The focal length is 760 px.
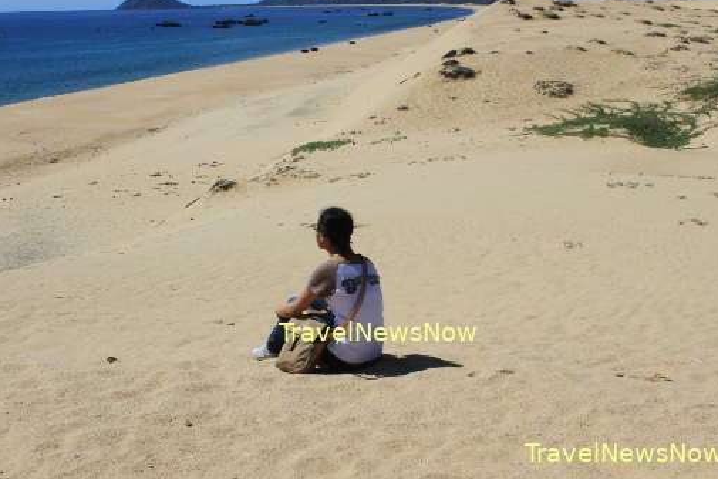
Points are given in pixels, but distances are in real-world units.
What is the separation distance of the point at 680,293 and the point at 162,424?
21.2 ft

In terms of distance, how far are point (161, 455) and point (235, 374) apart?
1.37 metres

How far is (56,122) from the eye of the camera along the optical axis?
101ft

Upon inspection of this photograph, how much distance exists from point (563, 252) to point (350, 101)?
19872 mm

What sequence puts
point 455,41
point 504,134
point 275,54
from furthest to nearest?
point 275,54 > point 455,41 > point 504,134

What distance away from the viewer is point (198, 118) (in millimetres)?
30556

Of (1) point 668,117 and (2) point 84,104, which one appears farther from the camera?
(2) point 84,104

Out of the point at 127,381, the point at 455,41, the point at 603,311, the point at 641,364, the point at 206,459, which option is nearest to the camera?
the point at 206,459

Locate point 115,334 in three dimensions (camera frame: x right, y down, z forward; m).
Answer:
(-2.48, 0.97, 7.82)

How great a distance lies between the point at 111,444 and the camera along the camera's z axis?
451 centimetres

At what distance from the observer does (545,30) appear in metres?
35.0

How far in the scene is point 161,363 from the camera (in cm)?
611

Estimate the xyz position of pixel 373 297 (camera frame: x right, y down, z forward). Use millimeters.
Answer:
(107, 433, 5626)

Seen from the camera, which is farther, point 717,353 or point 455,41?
point 455,41

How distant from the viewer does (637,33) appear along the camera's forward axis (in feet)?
108

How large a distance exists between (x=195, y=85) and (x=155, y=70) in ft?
44.8

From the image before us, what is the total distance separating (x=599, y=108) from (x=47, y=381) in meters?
20.4

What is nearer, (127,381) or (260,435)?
(260,435)

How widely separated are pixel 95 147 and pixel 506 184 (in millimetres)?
16646

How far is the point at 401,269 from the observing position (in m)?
10.2

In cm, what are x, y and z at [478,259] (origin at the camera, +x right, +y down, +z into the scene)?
(165, 27, 1041)

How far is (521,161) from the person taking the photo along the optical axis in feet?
55.4

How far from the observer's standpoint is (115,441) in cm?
454
